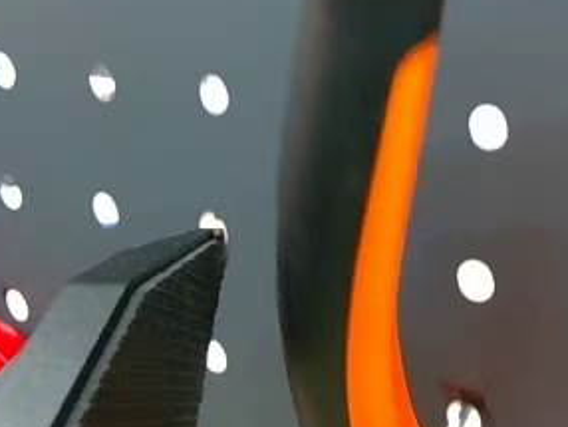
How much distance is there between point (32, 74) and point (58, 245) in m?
0.03

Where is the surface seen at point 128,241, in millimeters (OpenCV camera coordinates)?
(-28, 5, 152)

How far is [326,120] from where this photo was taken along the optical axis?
0.07 meters

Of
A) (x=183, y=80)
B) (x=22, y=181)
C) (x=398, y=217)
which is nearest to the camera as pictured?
(x=398, y=217)

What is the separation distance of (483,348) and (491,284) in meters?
0.01

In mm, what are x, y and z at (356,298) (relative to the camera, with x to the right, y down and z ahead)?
(7, 8, 73)

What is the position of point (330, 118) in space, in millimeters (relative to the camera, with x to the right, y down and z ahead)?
(4, -8, 67)

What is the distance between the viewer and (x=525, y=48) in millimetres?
109

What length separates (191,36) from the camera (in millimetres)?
136

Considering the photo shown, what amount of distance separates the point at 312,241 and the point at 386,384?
0.02 m

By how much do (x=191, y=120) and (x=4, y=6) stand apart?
0.04 m

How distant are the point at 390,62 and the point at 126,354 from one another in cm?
3.5

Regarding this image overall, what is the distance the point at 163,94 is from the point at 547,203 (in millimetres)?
69

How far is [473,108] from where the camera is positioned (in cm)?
11.4

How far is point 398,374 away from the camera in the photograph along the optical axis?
0.08m

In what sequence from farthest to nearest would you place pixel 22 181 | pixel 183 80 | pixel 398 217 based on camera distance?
pixel 22 181 → pixel 183 80 → pixel 398 217

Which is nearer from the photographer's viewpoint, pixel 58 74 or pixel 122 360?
pixel 122 360

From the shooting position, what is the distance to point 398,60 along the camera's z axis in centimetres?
6.4

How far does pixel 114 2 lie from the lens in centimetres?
14.2

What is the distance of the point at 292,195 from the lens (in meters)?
0.07

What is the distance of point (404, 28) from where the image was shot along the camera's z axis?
0.208ft
